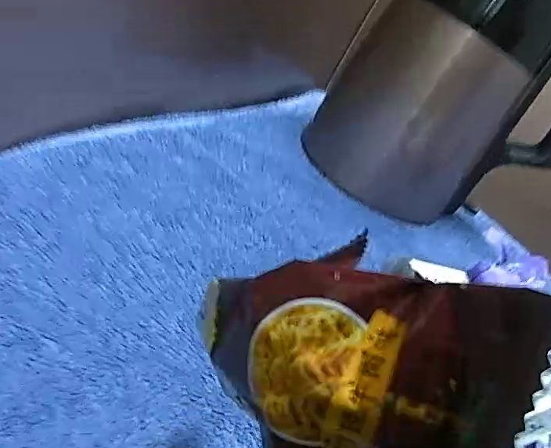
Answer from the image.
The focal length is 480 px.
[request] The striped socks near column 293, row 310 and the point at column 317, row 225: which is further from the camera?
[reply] Striped socks not found
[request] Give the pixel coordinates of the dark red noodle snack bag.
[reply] column 377, row 386
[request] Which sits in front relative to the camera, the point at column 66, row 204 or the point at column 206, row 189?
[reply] The point at column 66, row 204
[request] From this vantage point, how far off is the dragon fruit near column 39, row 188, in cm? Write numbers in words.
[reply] Not in the image
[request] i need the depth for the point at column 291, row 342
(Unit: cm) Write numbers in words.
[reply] Seven centimetres
